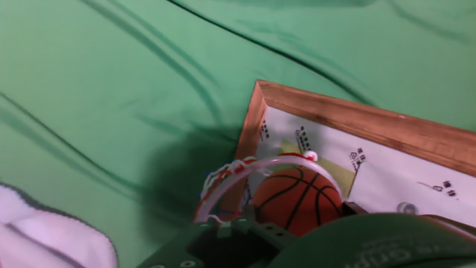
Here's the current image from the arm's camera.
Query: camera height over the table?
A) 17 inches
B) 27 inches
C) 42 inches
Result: A
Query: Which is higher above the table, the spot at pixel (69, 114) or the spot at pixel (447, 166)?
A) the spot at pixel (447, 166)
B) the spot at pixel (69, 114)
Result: A
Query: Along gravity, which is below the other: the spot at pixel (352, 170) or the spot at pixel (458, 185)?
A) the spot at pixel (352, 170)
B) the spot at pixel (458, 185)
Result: A
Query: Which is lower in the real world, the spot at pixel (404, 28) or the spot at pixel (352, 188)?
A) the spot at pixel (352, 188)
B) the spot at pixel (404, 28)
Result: B
